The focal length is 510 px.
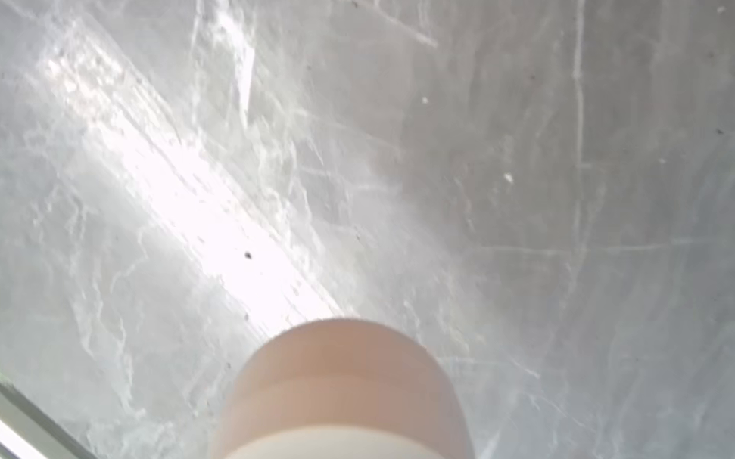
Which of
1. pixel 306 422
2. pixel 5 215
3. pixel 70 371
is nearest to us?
pixel 306 422

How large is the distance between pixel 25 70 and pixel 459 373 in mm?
178

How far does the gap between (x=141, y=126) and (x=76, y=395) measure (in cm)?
11.2

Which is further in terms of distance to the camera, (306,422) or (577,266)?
(577,266)

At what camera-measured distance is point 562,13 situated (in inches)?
6.03

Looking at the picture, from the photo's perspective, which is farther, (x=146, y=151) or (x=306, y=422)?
(x=146, y=151)

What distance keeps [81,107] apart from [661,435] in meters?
0.24

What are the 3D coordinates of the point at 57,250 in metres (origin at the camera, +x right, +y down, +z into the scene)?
(-0.113, 0.007, 0.179)

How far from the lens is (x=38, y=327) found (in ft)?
0.62

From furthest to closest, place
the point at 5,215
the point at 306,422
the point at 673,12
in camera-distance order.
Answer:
the point at 5,215 > the point at 673,12 > the point at 306,422

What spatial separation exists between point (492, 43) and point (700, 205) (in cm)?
8.5

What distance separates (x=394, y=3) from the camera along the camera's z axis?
15.2 centimetres

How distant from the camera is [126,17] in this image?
153mm

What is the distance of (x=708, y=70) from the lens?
0.520 feet

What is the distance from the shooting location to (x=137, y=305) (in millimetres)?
186

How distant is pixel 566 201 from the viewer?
17.2 cm

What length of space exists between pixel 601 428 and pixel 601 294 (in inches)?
2.19

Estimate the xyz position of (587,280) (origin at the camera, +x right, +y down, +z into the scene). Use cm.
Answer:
(7.5, 1.7, 18.1)

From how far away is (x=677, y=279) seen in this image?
18.1cm

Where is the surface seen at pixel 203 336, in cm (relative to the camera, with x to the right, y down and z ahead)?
(-6.3, 3.8, 19.0)

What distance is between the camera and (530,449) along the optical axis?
0.674ft

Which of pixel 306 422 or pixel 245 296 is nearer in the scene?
pixel 306 422

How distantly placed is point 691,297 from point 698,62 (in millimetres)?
74
